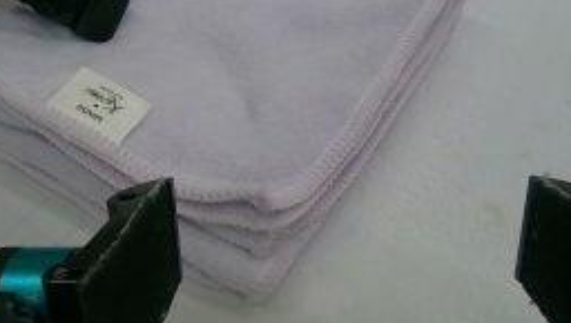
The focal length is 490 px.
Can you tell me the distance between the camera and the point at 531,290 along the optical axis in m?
0.097

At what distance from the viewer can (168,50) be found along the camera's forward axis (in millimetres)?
193

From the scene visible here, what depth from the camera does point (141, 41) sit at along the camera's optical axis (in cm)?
19.8

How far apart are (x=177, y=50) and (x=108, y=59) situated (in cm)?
2.6

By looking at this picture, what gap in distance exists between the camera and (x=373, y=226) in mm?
172

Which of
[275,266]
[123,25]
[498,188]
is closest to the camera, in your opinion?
[275,266]

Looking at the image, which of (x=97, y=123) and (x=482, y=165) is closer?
(x=97, y=123)

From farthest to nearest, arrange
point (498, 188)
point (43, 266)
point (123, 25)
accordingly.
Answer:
point (123, 25) > point (498, 188) > point (43, 266)

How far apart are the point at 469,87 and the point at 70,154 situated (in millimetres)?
168

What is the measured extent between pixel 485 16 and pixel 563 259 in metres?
0.204

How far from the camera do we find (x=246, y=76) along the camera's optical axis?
0.593 ft

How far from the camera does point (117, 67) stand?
0.605 ft

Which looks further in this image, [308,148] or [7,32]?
[7,32]

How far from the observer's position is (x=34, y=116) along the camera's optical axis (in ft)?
0.522

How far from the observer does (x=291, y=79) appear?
0.585 feet

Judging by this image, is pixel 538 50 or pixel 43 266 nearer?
pixel 43 266

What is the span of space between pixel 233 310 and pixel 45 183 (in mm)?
94

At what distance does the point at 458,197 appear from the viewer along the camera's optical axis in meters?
0.178

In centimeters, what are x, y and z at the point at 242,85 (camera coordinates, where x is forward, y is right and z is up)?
(17.8, -1.6, 2.7)

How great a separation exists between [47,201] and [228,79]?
0.276ft

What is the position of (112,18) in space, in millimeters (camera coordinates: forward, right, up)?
(198, -69, 57)

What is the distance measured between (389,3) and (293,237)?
0.367ft

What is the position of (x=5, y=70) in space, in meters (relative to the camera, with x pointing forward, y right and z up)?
(0.171, -0.097, 0.031)
